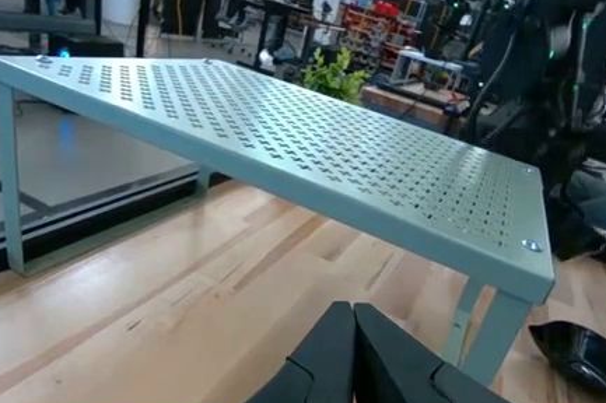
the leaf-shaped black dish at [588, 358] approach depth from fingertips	9.6 in
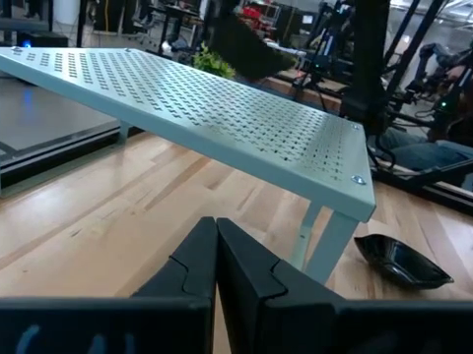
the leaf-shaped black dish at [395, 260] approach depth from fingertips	9.2 in
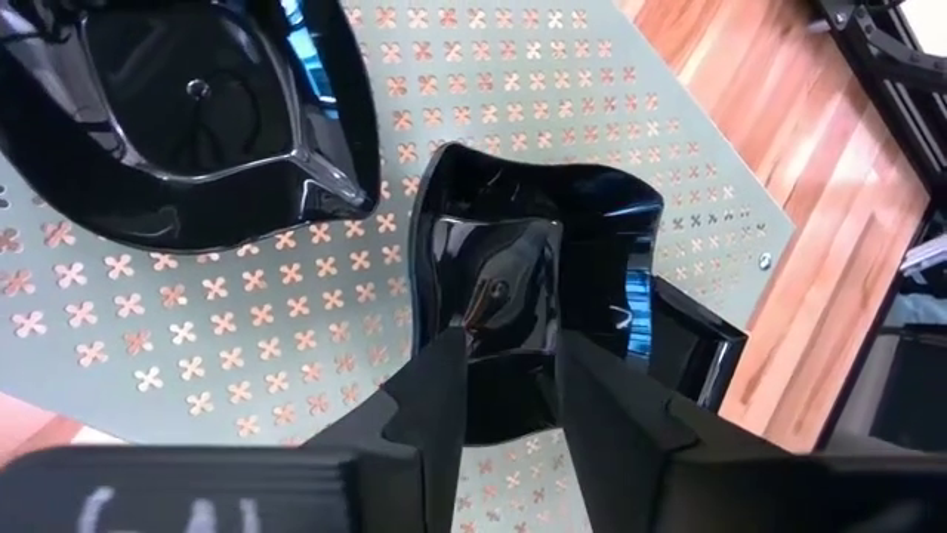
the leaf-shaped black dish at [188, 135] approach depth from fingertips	1.2 in
